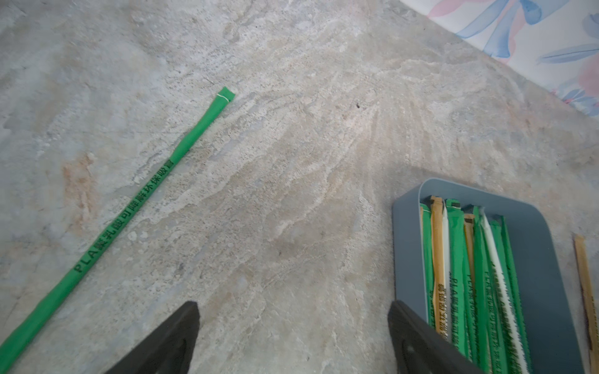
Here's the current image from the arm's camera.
From where the picture was taken, the box at (405, 233) is about 19.7 cm away.
From where the picture was taken, the green straw at (139, 197) is about 15.6 cm away.
Compared with the fingertips, the box at (405, 233) sits off to the side by 10.2 cm to the right.
